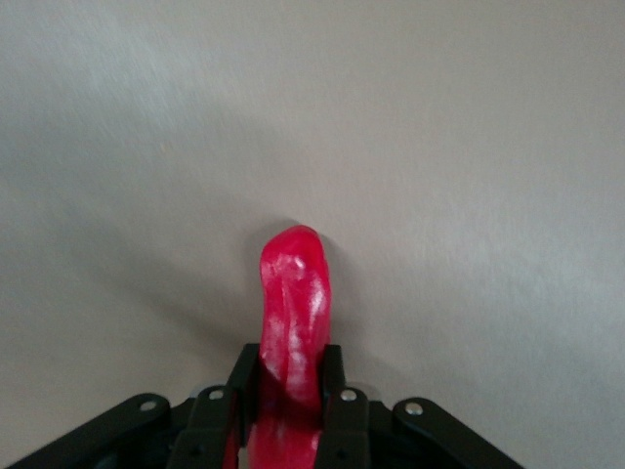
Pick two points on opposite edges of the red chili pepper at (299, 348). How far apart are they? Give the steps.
Actual size ~ 2.3 cm
Edges: (259, 346), (323, 350)
Size in pixels = sqrt((323 - 259)**2 + (350 - 346)**2) = 64 px
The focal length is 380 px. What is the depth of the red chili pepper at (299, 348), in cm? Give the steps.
Depth = focal length * actual size / size in pixels = 380 * 2.3 / 64 = 13.7 cm
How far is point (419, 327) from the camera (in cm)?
16.4
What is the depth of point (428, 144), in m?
0.16
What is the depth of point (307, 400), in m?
0.13
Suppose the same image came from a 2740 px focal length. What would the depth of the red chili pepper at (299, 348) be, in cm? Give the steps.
Depth = focal length * actual size / size in pixels = 2740 * 2.3 / 64 = 98.5 cm
